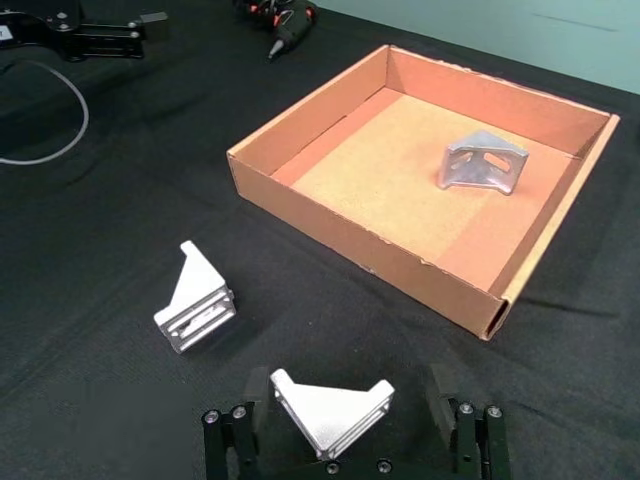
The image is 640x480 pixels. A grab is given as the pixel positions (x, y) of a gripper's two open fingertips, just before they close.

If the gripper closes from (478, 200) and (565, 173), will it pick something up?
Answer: No

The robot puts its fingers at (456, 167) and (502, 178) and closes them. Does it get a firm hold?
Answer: No

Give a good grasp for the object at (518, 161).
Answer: [[430, 162], [530, 183]]

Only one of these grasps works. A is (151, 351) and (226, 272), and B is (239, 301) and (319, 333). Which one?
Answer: A

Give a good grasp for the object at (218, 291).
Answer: [[162, 301], [263, 321]]

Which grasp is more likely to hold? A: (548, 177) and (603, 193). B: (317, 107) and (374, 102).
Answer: A

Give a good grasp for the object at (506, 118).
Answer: [[521, 212], [571, 262]]

